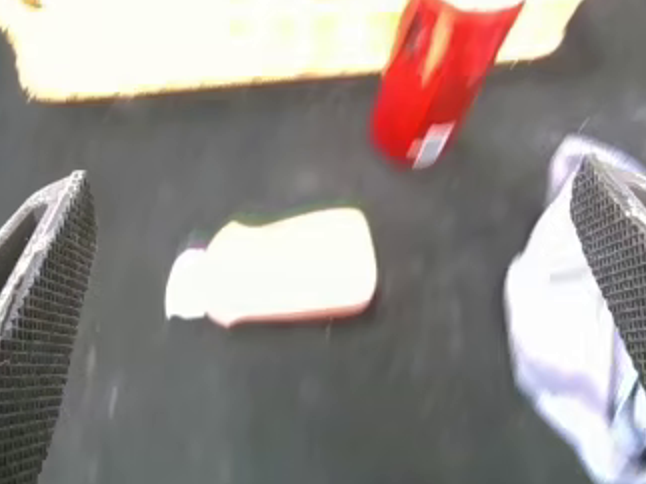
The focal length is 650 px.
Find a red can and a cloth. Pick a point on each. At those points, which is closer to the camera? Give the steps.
Red can: pixel (461, 13), depth ≈ 30.8 cm
Cloth: pixel (571, 363), depth ≈ 34.4 cm
Comparison: 30.8 < 34.4
Answer: red can
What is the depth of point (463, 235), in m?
0.409
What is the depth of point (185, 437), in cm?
34.3
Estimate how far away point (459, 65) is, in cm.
33.8
